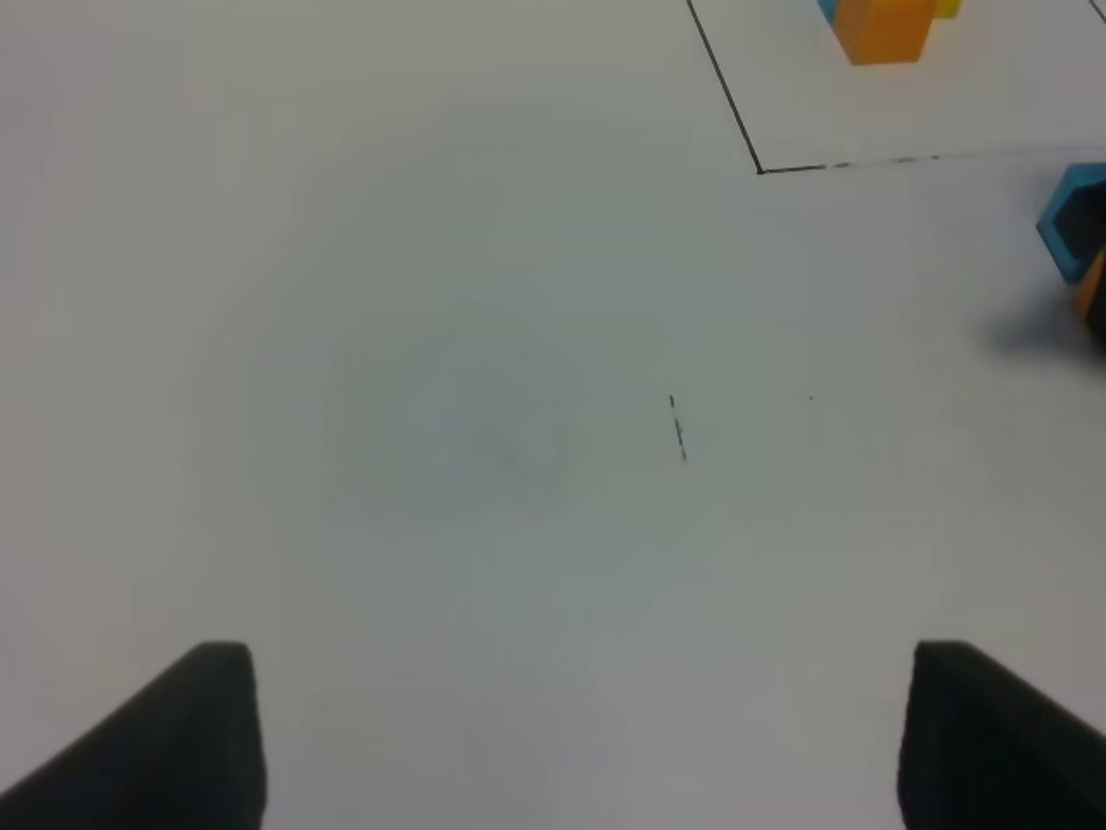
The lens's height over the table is thirty-five centimetres.
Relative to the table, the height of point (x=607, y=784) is zero centimetres.
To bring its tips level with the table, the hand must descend twenty-four centimetres.
